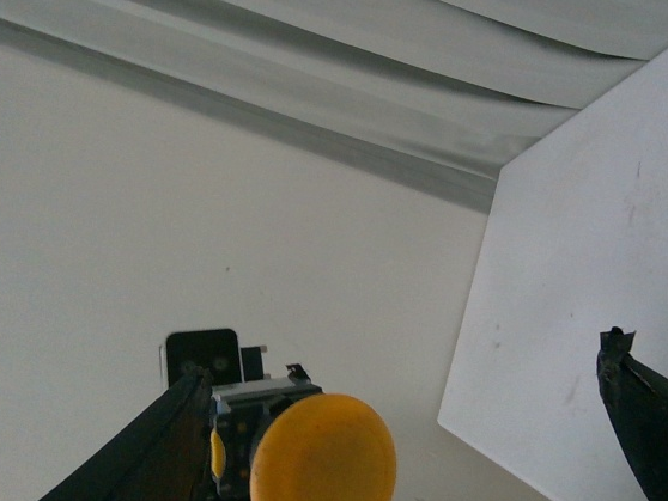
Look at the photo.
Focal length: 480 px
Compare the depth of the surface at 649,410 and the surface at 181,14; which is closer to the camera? surface at 649,410
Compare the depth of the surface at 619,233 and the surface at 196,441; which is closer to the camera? surface at 196,441
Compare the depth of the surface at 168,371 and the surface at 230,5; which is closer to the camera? surface at 168,371
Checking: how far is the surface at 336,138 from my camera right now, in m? 0.845
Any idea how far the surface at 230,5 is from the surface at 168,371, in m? 0.474
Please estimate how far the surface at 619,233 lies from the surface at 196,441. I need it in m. 0.516
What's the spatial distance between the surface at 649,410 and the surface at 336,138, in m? 0.800
